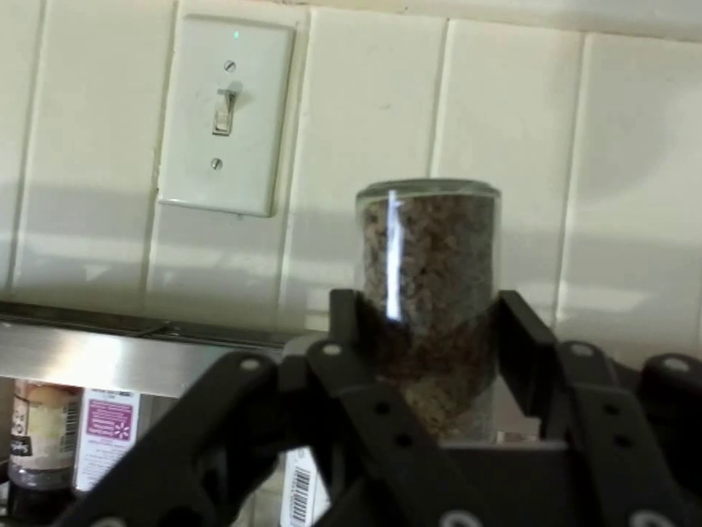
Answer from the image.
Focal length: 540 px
The distance separating the spice bottle near (430, 257) and pixel (451, 278) is roughly 0.3 inches.
The picture puts the spice bottle near (430, 257) at a depth of 5.8 inches.
A straight line from pixel (387, 410) to pixel (408, 361) would be 2.2 inches long.
For pixel (402, 227) versus pixel (387, 410), closer to the camera is pixel (387, 410).
Seen from the camera, pixel (6, 255) lies at a depth of 12.8 inches.
